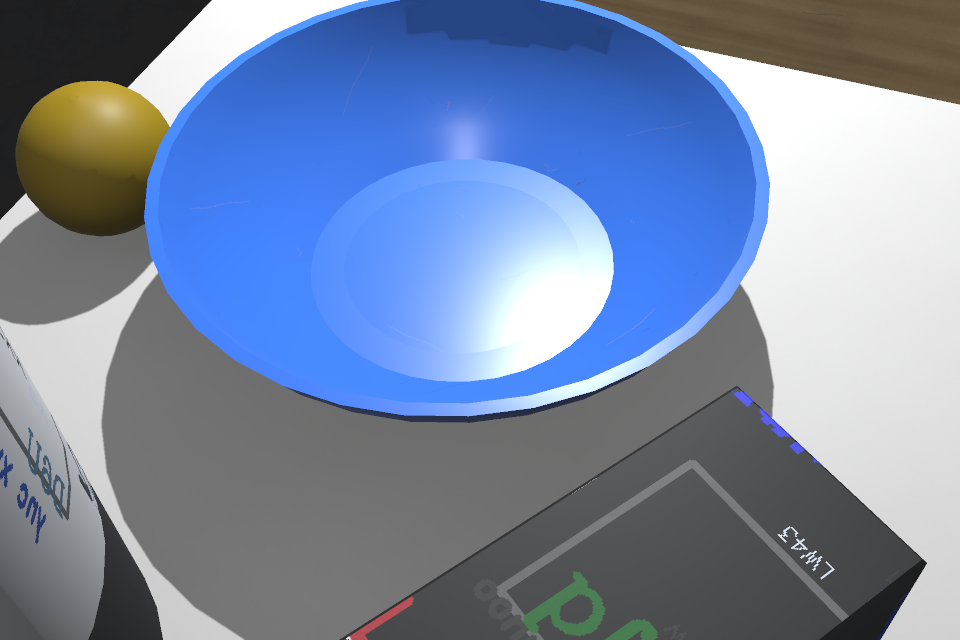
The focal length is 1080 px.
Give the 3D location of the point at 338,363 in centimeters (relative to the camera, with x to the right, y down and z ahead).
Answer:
(-3.3, 1.0, 25.0)

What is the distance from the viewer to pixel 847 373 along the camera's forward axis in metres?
0.255

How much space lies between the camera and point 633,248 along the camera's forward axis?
272 mm

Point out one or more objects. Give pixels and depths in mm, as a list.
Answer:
- bowl (457, 205): 289 mm

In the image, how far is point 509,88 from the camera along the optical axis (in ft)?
0.984

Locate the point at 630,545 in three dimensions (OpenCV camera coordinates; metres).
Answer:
(0.025, 0.038, 0.183)

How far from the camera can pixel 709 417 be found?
19.9 cm

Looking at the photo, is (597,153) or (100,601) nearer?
(100,601)

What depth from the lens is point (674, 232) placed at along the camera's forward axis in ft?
0.871

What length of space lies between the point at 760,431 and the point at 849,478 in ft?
0.170

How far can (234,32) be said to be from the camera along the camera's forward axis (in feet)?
1.147

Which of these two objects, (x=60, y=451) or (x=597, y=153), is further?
(x=597, y=153)

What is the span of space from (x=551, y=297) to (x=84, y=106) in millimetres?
123

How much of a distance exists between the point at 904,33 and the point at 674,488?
34.6 cm

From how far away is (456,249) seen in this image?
279 millimetres

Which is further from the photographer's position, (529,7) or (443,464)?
(529,7)

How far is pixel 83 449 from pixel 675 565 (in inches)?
5.53

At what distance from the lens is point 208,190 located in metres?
0.265
